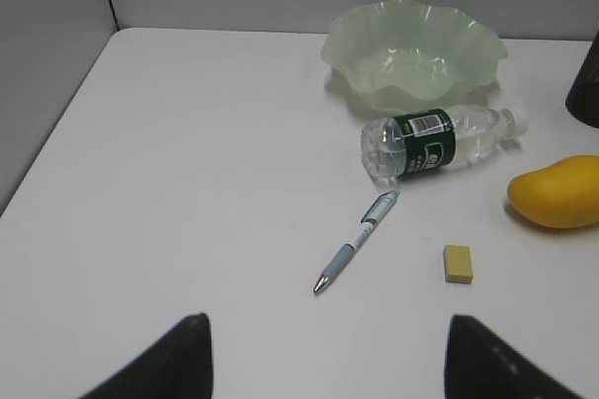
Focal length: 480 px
L/R offset to the mango at pixel (572, 193) ... 22 centimeters to the right
the mango at pixel (572, 193) distance to camera ... 42 centimeters
